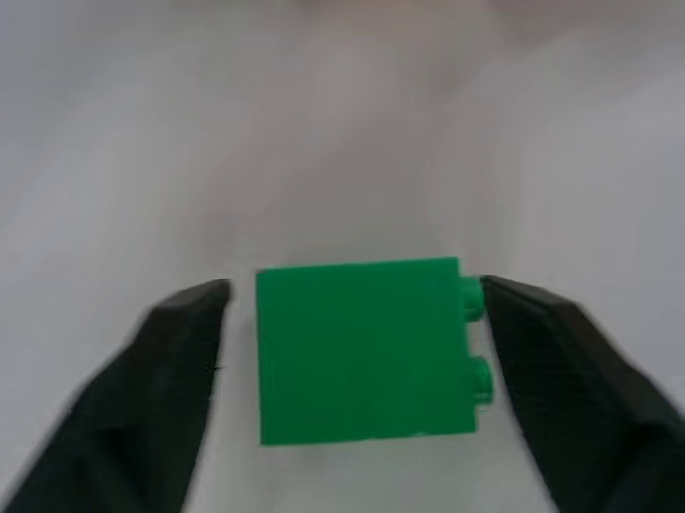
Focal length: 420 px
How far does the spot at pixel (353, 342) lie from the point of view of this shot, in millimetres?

78 mm

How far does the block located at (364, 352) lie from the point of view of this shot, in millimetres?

78 mm

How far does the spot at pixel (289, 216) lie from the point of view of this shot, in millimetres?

108 mm

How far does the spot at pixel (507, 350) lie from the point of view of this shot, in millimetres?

87 mm

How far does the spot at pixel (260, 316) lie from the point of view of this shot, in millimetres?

80 mm

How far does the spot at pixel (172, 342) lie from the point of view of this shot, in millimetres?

72 mm

